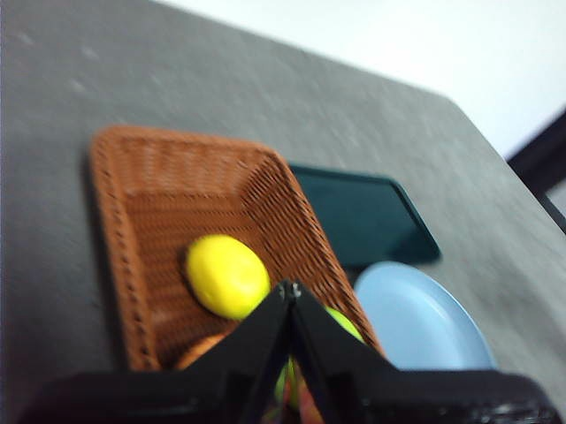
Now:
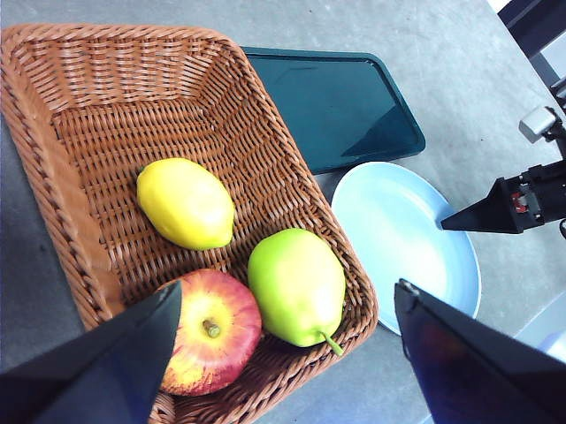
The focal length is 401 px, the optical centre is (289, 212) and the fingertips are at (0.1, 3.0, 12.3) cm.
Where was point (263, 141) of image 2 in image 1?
[297, 233]
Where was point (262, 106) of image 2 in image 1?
[299, 204]
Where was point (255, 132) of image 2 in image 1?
[290, 226]
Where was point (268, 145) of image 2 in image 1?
[301, 236]
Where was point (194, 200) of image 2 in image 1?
[237, 270]
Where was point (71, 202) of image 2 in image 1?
[135, 261]
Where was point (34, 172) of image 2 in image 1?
[113, 232]
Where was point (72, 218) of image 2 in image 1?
[136, 272]
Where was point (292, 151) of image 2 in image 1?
[323, 242]
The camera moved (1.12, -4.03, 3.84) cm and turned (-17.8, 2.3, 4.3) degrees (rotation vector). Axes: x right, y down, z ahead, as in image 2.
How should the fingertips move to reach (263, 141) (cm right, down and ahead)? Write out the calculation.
Same point in image 1: (297, 233)
Lens distortion: small
Without the rotation = (297, 233) rotated by (17.8, -2.3, -4.3) degrees = (278, 106)
Shift in y = 106 - 141 = -35 px
Pixels from centre = 106 - 212 = -106 px
Depth = (focal length * move down - pixels from centre * move ahead) / shift = (401 * (-4.03) - (-106) * 3.84) / (-35) = (-1616.03 - (-407.04)) / (-35) = -1208.99 / (-35) = 34.5 cm
Right of the camera = (x - centre x) * depth / focal length = (263 - 289) * 34.5 / 401 = -2.2 cm
Down from the camera = (y - centre y) * depth / focal length = (141 - 212) * 34.5 / 401 = -6.1 cm
From the fingertips = (right, down, depth) - fingertips = (-2.2, -6.1, 34.5) - (0.1, 3.0, 12.3) = (-2.3, -9.1, 22.2) cm
Would the fingertips close on that exact spot? no
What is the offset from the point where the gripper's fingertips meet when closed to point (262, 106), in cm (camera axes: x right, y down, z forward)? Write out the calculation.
Same point in image 1: (299, 204)
Lens distortion: small
Without the rotation = (299, 204) rotated by (17.8, -2.3, -4.3) degrees = (277, 74)
Shift in y = 74 - 106 = -32 px
Pixels from centre = 74 - 212 = -138 px
Depth = (focal length * move down - pixels from centre * move ahead) / shift = (401 * (-4.03) - (-138) * 3.84) / (-32) = (-1616.03 - (-529.92)) / (-32) = -1086.11 / (-32) = 33.9 cm
Right of the camera = (x - centre x) * depth / focal length = (262 - 289) * 33.9 / 401 = -2.3 cm
Down from the camera = (y - centre y) * depth / focal length = (106 - 212) * 33.9 / 401 = -9.0 cm
From the fingertips = (right, down, depth) - fingertips = (-2.3, -9.0, 33.9) - (0.1, 3.0, 12.3) = (-2.4, -12.0, 21.6) cm
Would the fingertips close on that exact spot? no
